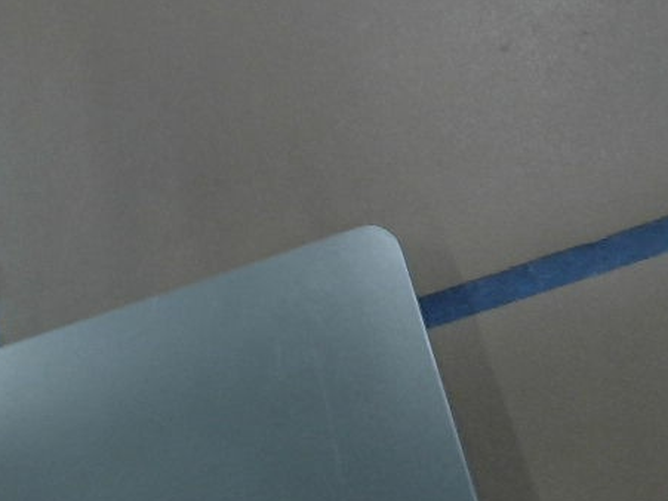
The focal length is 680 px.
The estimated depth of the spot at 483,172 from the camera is 21.6 cm.
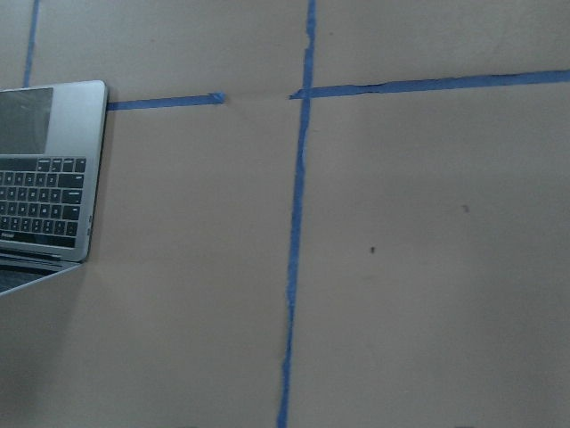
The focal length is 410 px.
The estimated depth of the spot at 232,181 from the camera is 41.4 cm.
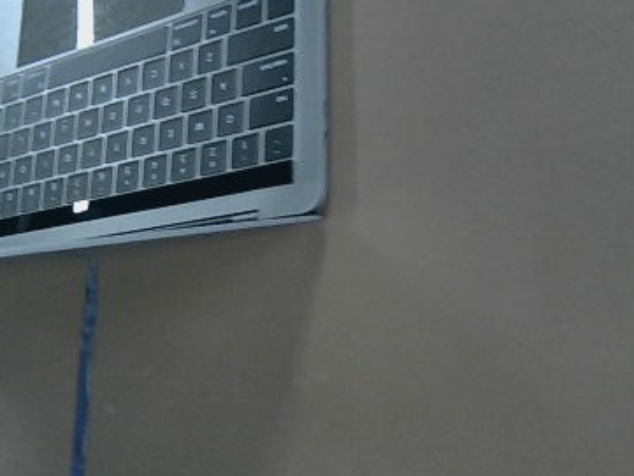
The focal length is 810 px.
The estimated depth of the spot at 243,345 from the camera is 37.3 cm.
